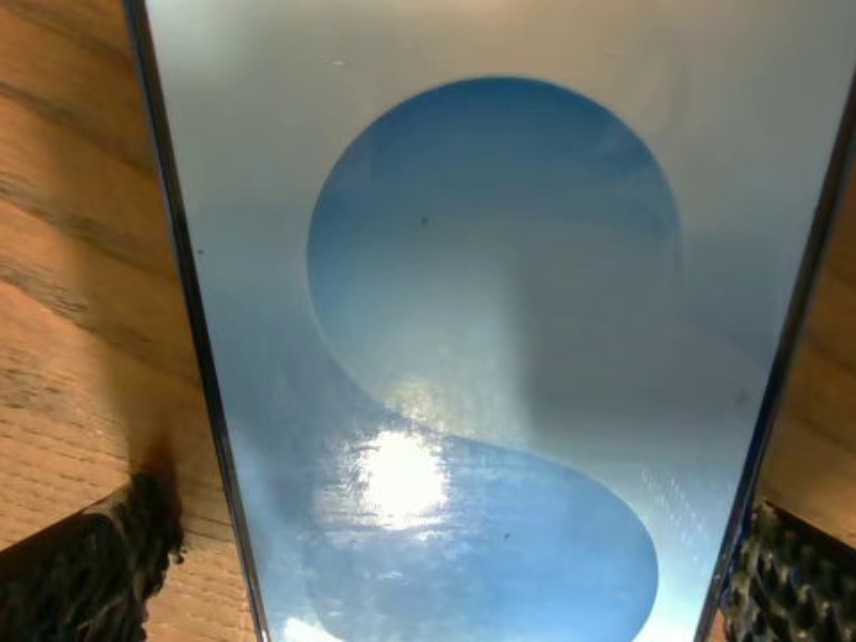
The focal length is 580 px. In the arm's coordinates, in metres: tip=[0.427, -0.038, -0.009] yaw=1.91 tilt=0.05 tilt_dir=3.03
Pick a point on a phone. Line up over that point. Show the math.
Phone: at (503, 188)
Where the gripper would land: (437, 526)
Gap right in the picture ≈ 0.008 m
Gap up in the picture ≈ 0.056 m
Picture right, in the arm's axes = (cos(yaw), sin(yaw)) = (cos(1.91), sin(1.91)) = (-0.333, 0.943)
Picture up, in the arm's axes = (-sin(yaw), cos(yaw)) = (-0.943, -0.333)
Move = gap right · picture right + gap up · picture up = 0.008 · (-0.333, 0.943) + 0.056 · (-0.943, -0.333) = (-0.055, -0.011) m
New position = tip + move = (0.427, -0.038) + (-0.055, -0.011) = (0.372, -0.049) m
Distance to move = √((-0.055)² + (-0.011)²) = 0.056 m
Lined up before the move (within 0.02 m)? 0.056 ≥ 0.02, so no
